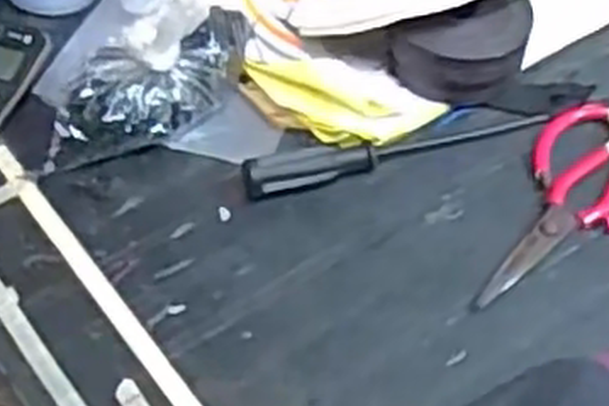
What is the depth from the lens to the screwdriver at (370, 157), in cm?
68.9
